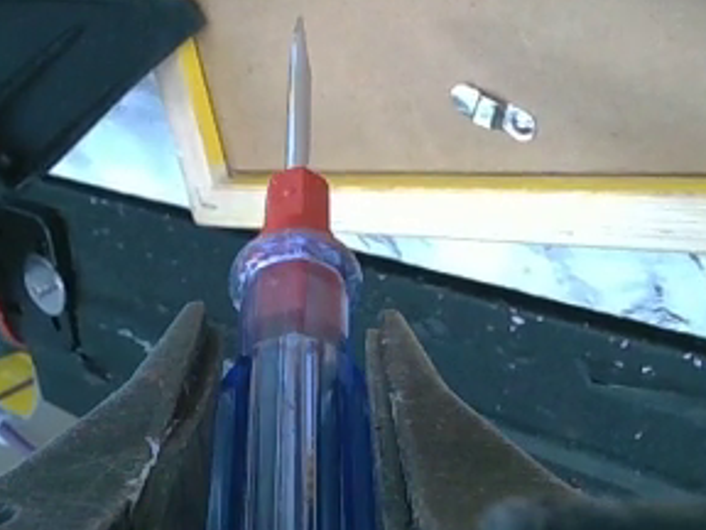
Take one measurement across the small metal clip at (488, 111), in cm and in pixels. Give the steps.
Real size ≈ 2.4 cm
Edges: (452, 95), (535, 132)
Size in pixels = √((535 − 452)² + (132 − 95)²) = 91 px
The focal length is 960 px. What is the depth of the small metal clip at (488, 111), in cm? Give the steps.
Distance = focal length × real size / size in pixels = 960 × 2.4 / 91 = 25.3 cm
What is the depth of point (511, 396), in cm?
29.3
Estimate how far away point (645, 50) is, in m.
0.215
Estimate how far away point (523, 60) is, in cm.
23.6
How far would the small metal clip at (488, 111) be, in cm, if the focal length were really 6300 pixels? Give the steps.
Distance = focal length × real size / size in pixels = 6300 × 2.4 / 91 = 166.2 cm
